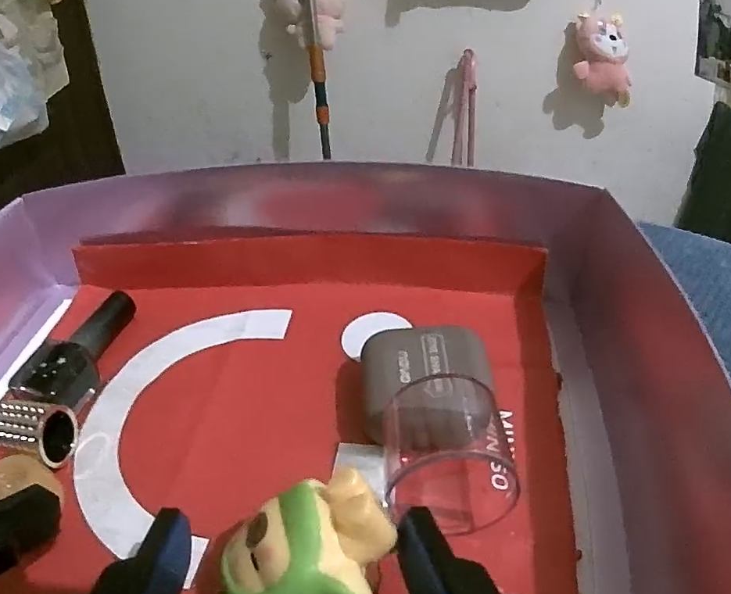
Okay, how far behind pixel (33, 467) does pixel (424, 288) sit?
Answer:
10.0 cm.
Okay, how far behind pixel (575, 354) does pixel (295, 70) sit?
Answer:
103.6 cm.
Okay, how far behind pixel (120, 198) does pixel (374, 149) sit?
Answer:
113.1 cm.
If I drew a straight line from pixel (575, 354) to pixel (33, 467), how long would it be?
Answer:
22.5 cm.
